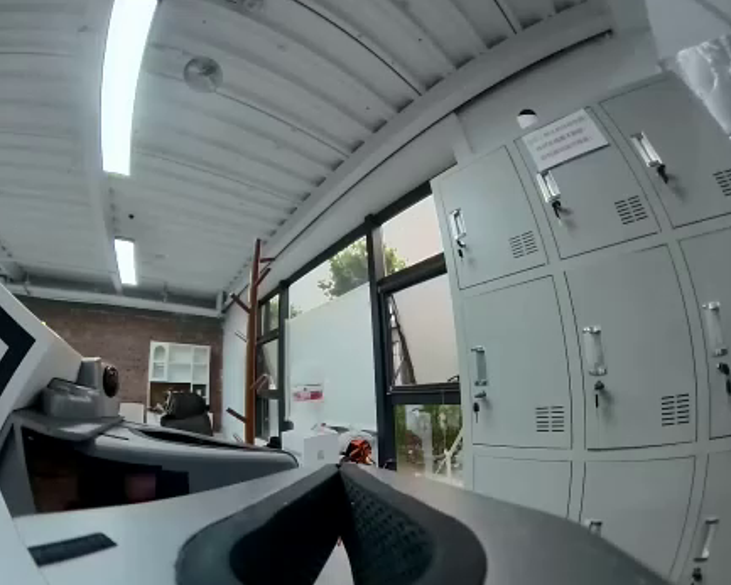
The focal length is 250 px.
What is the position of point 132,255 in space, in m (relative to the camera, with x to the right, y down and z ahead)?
(-2.464, -0.514, 2.143)

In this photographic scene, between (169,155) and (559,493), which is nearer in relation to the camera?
(559,493)

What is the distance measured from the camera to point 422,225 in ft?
6.39

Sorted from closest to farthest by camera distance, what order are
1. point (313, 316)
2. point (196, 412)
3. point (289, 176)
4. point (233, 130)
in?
point (196, 412), point (233, 130), point (289, 176), point (313, 316)

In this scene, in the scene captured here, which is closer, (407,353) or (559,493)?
(559,493)

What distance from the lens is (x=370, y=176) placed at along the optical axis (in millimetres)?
1940

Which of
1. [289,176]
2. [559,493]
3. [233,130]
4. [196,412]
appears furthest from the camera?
[289,176]

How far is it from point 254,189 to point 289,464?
253.7 cm

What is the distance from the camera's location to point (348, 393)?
205.9 centimetres

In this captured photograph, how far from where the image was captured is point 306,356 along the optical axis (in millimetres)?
2663

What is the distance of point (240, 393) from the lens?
342.7 cm

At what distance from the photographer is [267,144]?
1.79 m

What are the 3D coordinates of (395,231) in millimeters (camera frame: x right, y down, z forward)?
(254, -508, 2144)

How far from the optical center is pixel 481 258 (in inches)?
28.70

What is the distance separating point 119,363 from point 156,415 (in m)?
1.07

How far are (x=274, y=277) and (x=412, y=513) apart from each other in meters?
3.45

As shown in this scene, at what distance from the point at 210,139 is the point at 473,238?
196.5cm

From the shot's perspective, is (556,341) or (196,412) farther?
(196,412)

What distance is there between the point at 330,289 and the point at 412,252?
1.04 meters

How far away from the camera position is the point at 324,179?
2210 mm

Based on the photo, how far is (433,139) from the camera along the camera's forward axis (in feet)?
5.40

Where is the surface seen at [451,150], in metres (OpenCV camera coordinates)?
(0.609, -1.013, 1.721)

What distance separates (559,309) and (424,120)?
1.52 m
